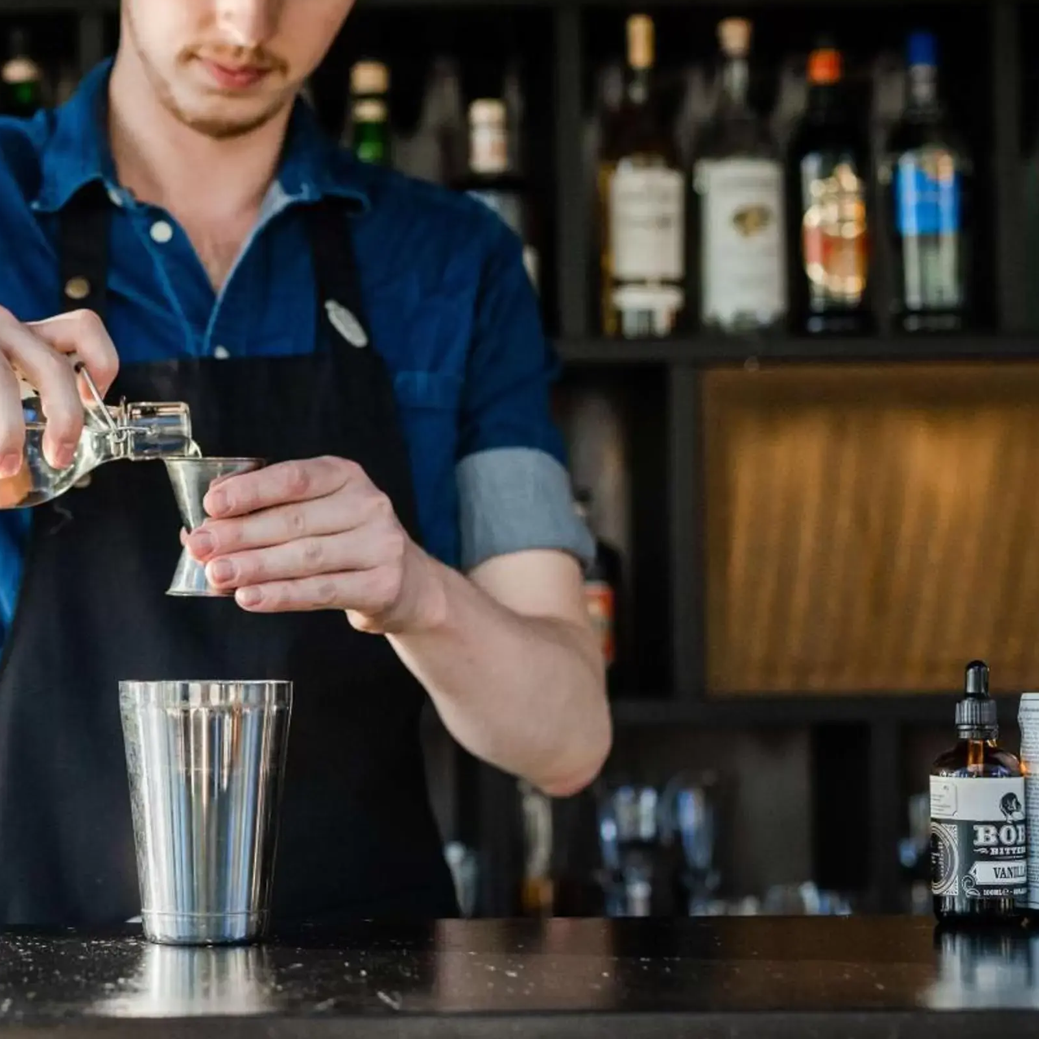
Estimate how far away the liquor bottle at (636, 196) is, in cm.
251.6
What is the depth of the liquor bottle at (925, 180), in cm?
252.9
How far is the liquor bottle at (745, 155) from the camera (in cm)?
251.0
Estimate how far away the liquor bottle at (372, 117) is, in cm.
257.6
